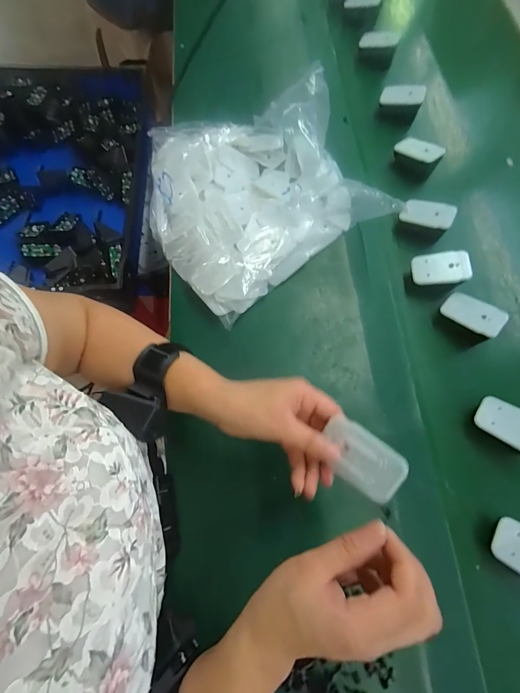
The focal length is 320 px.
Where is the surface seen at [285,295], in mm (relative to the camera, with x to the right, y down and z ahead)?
(33, -68, 427)

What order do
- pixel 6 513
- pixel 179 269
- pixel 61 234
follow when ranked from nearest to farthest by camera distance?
pixel 6 513
pixel 179 269
pixel 61 234

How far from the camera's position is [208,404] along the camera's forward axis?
273 millimetres

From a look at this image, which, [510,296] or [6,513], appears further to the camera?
[510,296]

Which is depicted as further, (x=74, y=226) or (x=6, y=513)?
(x=74, y=226)

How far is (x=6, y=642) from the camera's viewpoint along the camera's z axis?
0.14 m

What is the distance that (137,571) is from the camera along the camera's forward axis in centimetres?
20.1

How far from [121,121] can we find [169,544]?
84.6 centimetres

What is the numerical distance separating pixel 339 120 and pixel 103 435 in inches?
22.47

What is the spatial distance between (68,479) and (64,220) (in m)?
0.61

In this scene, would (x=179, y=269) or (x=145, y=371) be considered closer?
(x=145, y=371)

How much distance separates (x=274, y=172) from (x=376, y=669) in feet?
1.97

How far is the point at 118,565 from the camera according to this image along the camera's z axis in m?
0.19

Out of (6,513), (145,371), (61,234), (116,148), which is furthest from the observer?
(116,148)

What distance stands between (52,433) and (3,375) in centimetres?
4.3

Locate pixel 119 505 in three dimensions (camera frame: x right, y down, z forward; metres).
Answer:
(-0.086, 0.097, 0.196)

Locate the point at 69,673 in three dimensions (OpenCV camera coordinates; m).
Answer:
(-0.094, 0.162, 0.159)

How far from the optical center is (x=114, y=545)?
18.8 centimetres

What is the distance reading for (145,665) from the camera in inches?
7.82

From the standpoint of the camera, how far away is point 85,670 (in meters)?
0.16

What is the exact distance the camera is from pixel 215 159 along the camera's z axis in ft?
1.47

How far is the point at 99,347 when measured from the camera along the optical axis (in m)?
0.33

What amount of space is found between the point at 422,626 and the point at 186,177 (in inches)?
19.78
